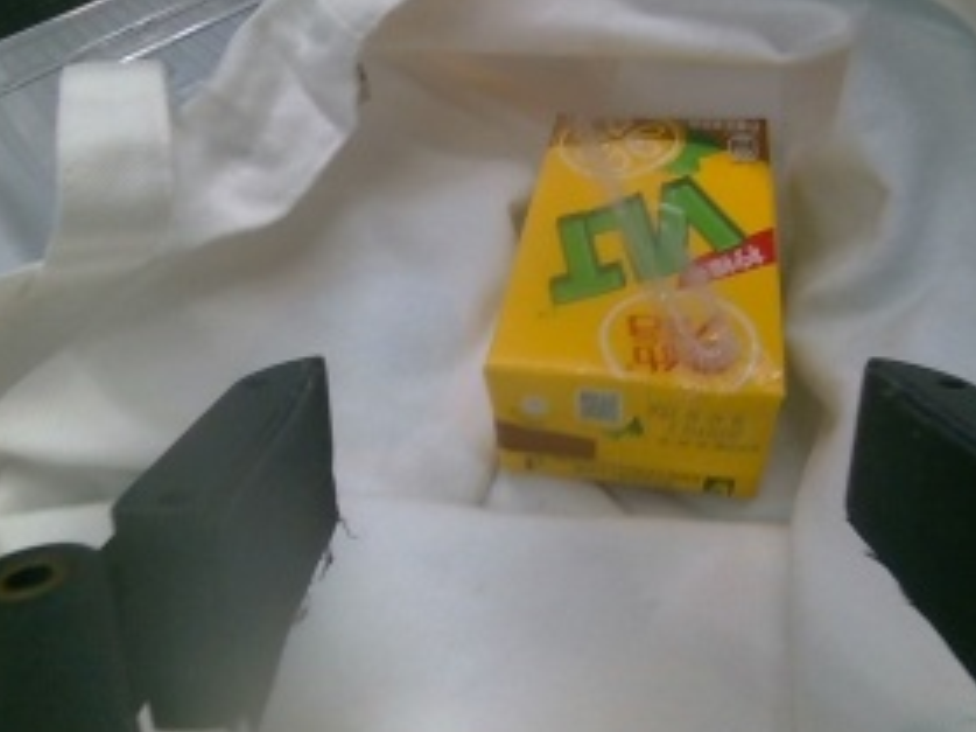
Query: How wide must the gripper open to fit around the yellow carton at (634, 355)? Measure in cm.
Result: Roughly 6 centimeters.
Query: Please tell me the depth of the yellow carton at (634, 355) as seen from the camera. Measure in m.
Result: About 0.17 meters from the camera.
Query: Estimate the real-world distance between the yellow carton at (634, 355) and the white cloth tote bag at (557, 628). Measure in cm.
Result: Roughly 6 centimeters in a straight line.
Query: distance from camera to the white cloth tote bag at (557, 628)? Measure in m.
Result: Close to 0.16 meters.
